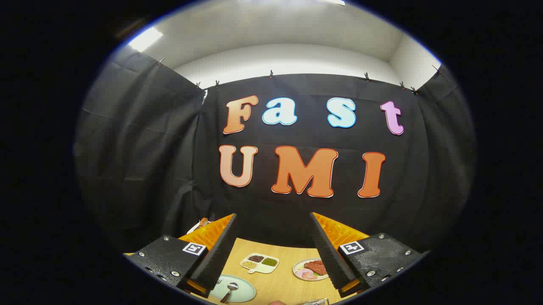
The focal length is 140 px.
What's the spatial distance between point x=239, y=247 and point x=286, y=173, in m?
about 0.60 m
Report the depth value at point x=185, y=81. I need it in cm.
about 85 cm
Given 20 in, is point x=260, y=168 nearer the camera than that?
no
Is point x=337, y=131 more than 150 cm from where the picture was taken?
no
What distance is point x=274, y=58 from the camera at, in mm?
about 933 mm
